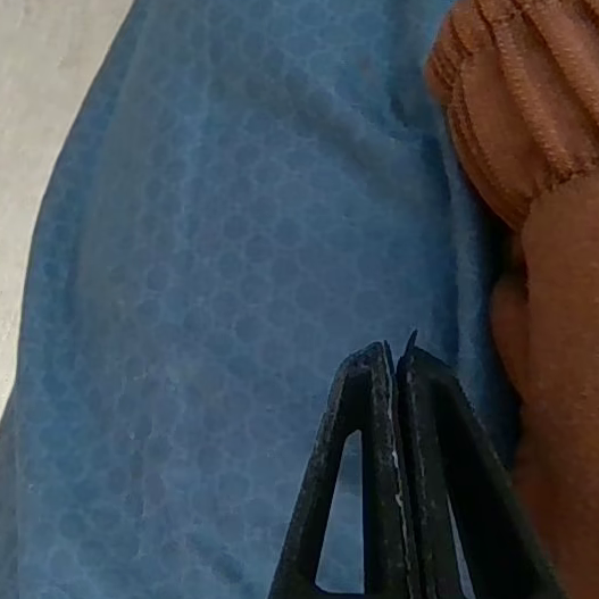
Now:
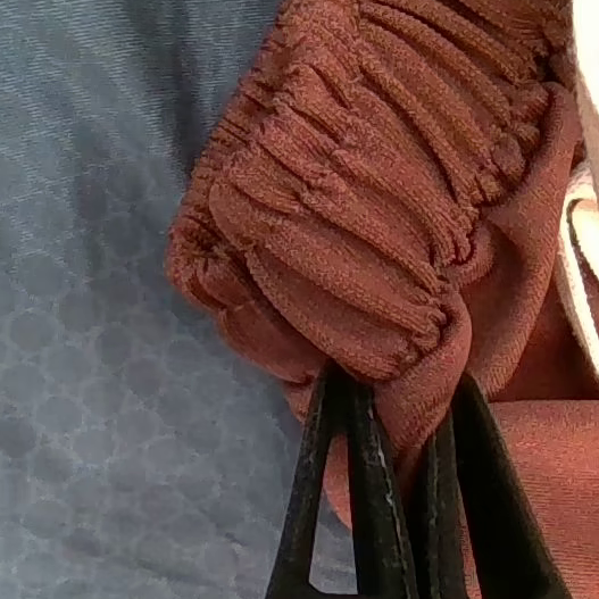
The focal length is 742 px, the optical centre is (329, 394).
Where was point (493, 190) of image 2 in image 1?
moved
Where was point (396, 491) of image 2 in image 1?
on the gripper
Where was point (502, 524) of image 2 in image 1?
on the gripper
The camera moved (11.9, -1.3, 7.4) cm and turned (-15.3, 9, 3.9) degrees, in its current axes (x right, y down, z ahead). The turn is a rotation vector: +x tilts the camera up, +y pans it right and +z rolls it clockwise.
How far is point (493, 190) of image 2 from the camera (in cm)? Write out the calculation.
Same point in image 1: it moved, so can't triangulate
Estimated depth ≈ 11.3 cm
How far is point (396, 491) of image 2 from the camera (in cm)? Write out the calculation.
Same point in image 1: it moves with the camera, so can't triangulate
Estimated depth ≈ 9.8 cm
